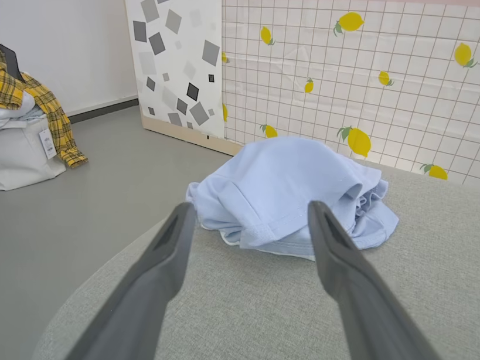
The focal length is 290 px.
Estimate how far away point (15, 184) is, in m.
1.118
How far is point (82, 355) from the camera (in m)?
0.056
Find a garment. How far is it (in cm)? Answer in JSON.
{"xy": [285, 172], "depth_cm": 27.3}
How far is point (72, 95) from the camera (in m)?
1.640
